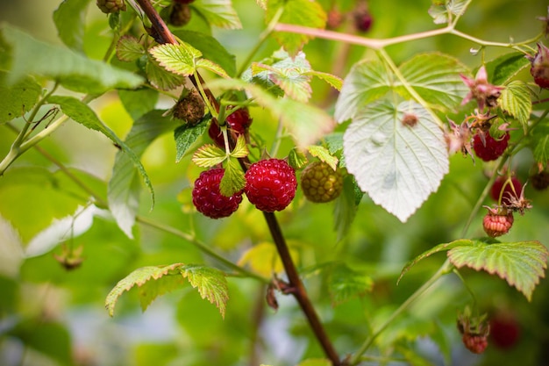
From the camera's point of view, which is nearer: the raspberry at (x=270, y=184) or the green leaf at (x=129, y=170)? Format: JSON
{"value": "raspberry"}

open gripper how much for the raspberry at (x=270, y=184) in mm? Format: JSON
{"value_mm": 18}

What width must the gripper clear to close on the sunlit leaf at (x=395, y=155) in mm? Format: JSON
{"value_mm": 37}

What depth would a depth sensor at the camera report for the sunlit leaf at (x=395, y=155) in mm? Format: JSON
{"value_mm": 288}

